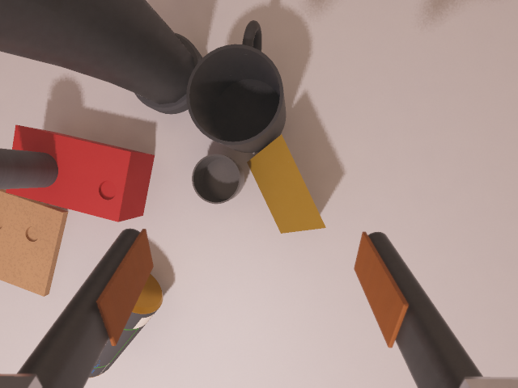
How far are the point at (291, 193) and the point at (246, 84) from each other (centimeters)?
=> roughly 14 cm
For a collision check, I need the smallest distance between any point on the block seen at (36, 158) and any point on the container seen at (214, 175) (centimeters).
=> roughly 7 cm
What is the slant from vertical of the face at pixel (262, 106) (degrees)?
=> roughly 90°
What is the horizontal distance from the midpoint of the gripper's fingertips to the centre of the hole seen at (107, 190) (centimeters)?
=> roughly 19 cm
